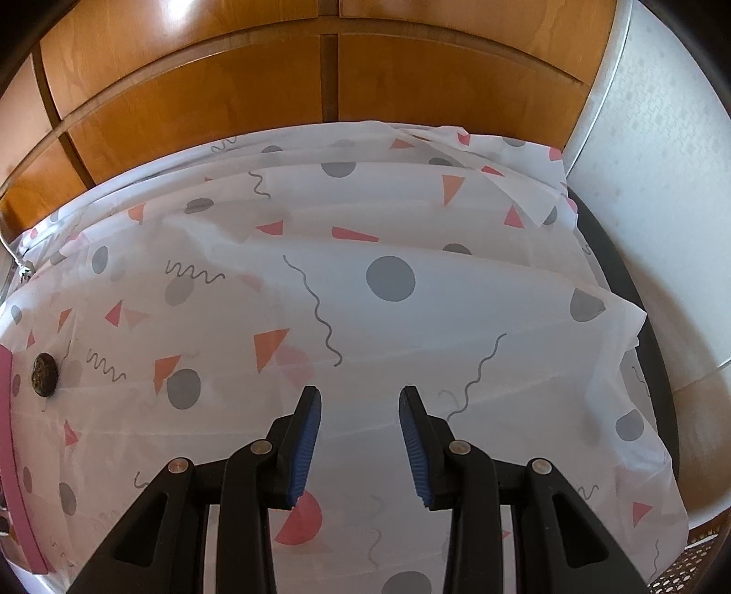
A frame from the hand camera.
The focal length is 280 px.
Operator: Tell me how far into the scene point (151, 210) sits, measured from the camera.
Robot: Point (151, 210) is at a depth of 0.201m.
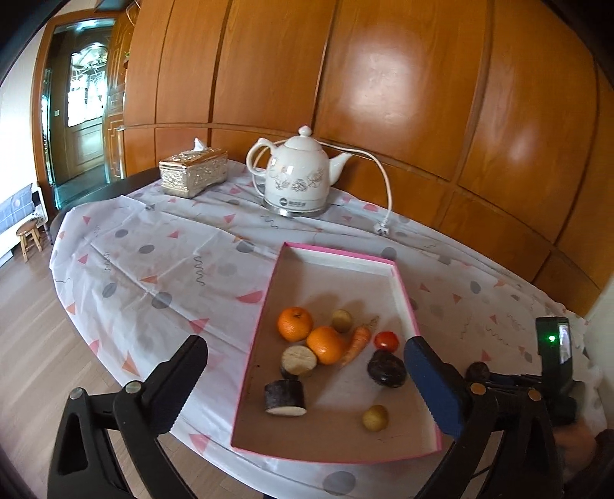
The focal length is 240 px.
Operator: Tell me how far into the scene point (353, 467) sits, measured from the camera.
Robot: Point (353, 467) is at a depth of 0.153m.
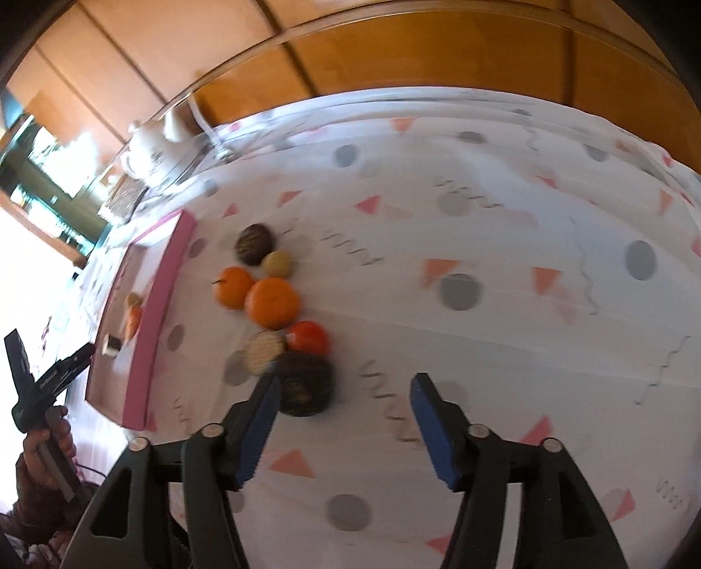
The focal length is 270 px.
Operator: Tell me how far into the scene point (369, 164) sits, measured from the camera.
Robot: Point (369, 164) is at a depth of 0.258m.
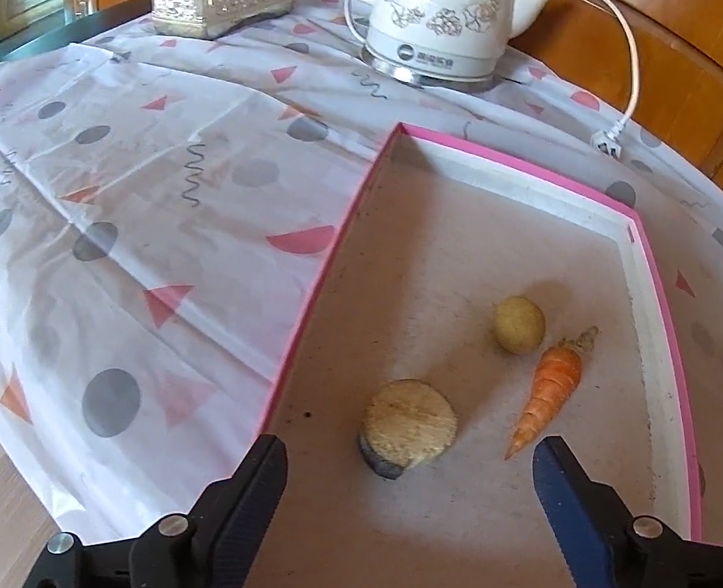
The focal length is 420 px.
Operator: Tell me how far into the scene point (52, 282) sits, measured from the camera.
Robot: Point (52, 282) is at a depth of 0.185m.
